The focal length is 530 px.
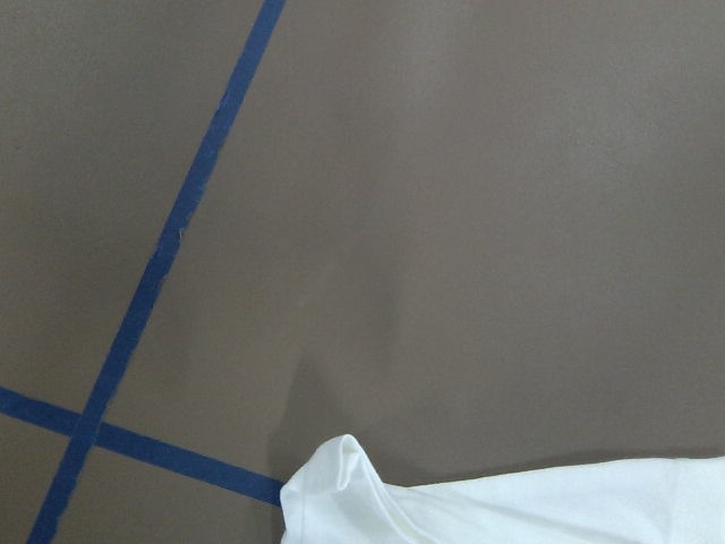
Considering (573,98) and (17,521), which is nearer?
(17,521)

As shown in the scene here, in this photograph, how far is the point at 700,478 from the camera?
0.245 m

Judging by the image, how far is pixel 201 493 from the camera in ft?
0.718

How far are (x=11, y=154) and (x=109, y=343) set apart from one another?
0.097 metres

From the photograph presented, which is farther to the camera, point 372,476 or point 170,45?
point 170,45

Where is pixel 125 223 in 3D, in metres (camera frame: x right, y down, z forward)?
(-0.106, -0.023, 0.235)

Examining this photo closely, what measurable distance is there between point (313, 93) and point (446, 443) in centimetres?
17.7

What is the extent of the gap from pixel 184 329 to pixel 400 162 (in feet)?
0.416

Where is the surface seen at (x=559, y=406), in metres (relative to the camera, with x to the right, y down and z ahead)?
(0.091, 0.061, 0.244)

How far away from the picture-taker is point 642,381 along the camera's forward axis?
0.251m

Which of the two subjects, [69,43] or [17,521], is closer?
[17,521]

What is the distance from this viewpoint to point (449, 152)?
0.261 metres

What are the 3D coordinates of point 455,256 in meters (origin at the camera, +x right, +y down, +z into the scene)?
(0.044, -0.009, 0.251)

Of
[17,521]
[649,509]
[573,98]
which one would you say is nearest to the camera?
[17,521]

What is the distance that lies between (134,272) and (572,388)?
0.677ft

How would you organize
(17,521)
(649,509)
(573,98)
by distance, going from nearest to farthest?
1. (17,521)
2. (649,509)
3. (573,98)

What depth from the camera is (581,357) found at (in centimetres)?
24.9

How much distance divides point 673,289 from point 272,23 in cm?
24.0

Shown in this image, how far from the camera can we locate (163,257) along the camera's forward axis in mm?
235

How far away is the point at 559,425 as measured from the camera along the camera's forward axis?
0.795ft

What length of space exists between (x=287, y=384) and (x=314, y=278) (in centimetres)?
4.9

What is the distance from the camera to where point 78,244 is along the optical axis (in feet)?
0.759

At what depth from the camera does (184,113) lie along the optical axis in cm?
24.9
